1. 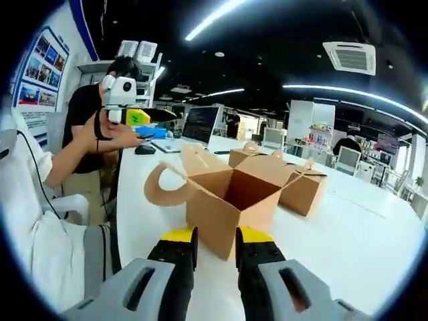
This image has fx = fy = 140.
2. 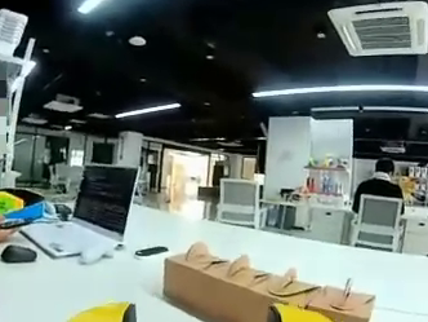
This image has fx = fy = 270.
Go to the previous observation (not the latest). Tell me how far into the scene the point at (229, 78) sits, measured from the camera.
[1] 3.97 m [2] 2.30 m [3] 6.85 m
1

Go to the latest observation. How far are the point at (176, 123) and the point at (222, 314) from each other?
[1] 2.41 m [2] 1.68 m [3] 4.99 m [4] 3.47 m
3

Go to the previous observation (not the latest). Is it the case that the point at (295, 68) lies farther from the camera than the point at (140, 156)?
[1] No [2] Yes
2

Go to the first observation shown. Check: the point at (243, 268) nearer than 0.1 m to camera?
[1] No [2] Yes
2

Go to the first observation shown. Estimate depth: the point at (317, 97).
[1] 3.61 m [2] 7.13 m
1

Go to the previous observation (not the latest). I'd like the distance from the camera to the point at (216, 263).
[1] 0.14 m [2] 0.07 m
1

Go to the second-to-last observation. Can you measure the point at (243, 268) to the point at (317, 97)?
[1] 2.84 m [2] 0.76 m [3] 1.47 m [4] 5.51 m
4

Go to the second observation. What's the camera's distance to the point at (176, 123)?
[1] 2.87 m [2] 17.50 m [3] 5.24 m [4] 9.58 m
3

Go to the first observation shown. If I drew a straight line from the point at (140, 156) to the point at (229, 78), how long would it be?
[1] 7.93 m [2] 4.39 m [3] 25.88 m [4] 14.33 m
2

